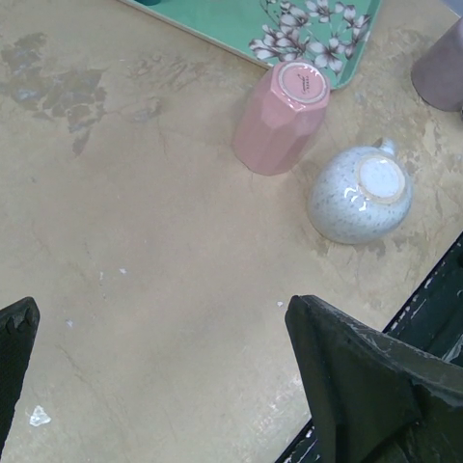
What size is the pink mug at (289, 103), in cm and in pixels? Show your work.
Real size ≈ 12.4 cm
Edges: (255, 172), (309, 64)
Apparent size = √((309 − 255)² + (172 − 64)²) = 121 px
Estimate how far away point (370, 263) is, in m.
0.461
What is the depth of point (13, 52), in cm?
48.2
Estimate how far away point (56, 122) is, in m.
0.461
